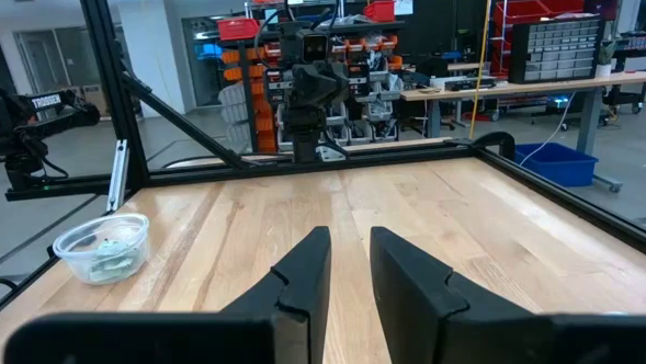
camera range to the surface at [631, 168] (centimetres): 281.6
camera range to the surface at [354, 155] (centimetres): 79.7
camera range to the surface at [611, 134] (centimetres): 375.7
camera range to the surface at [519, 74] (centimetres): 242.6
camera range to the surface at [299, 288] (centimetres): 6.7
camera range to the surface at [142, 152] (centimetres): 73.3
